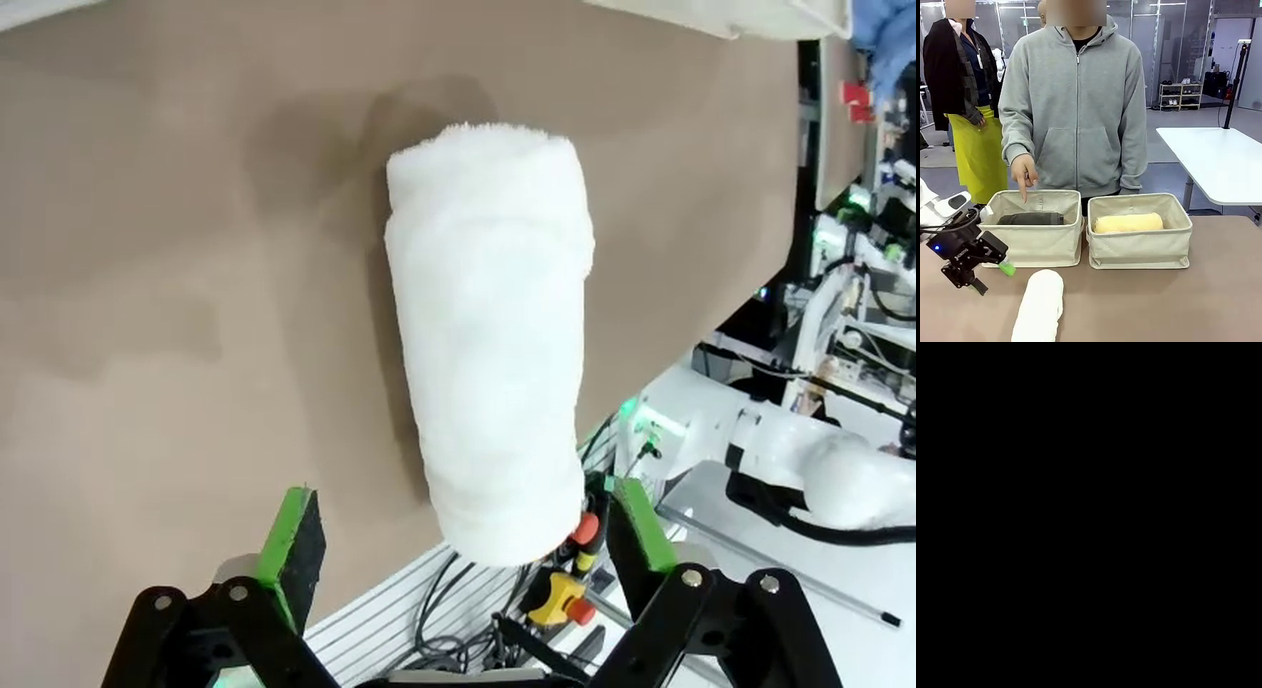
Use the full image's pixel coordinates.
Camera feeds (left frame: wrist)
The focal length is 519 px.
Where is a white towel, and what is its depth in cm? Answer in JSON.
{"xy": [489, 403], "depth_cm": 21.7}
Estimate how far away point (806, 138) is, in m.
1.15
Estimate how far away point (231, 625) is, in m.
0.09
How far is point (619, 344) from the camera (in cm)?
38.9
